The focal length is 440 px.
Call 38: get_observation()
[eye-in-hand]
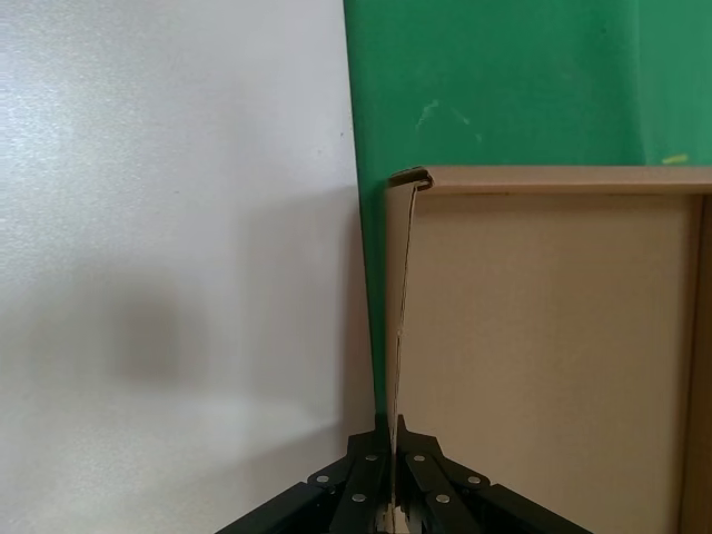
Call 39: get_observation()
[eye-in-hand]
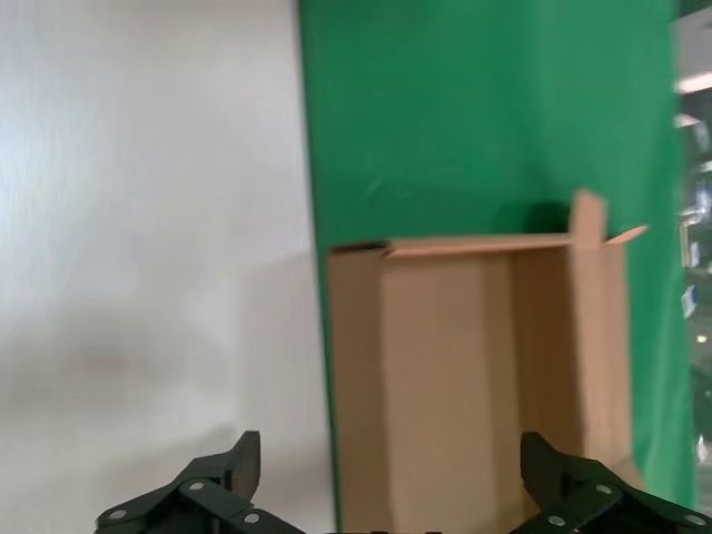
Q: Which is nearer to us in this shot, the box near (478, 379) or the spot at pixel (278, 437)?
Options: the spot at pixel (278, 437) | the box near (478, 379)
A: the spot at pixel (278, 437)
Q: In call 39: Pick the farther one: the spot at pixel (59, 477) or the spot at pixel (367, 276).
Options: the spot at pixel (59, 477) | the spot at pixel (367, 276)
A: the spot at pixel (367, 276)
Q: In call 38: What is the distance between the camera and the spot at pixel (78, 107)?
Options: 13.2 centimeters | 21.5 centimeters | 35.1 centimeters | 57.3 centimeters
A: 13.2 centimeters
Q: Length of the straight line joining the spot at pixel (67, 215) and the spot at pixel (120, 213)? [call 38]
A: 1.5 centimeters.
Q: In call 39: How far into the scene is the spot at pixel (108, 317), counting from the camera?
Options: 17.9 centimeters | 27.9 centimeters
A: 17.9 centimeters
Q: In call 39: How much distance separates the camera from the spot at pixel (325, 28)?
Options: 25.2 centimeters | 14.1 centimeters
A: 25.2 centimeters
